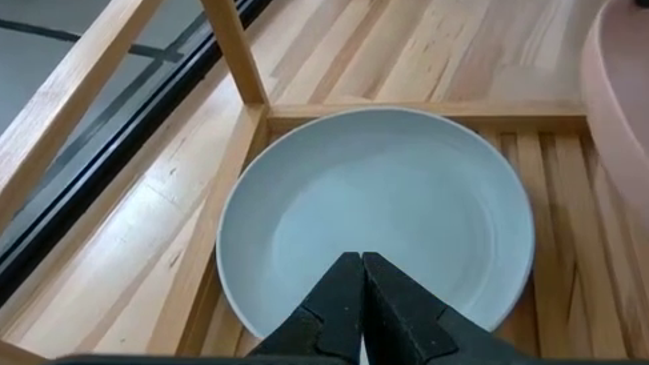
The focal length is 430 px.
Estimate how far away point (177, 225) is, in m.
0.340
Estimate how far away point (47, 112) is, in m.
0.164
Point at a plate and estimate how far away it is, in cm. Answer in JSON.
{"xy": [380, 180], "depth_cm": 32.2}
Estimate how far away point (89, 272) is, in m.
0.326
